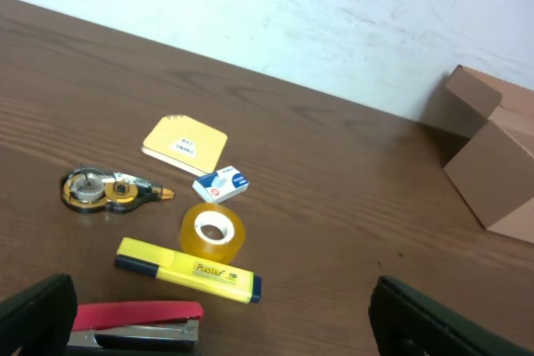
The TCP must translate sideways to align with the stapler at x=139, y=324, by 5.2cm left.
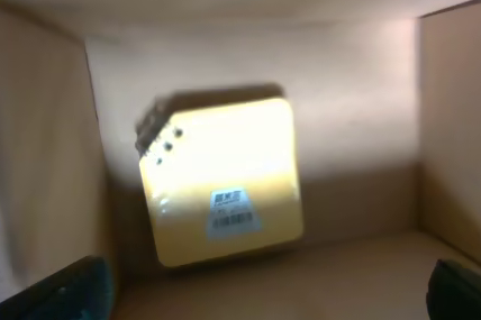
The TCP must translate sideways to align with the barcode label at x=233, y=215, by 1.7cm left.
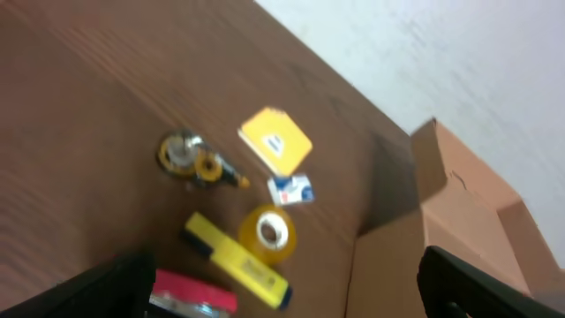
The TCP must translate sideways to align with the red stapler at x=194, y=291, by 6.8cm left.
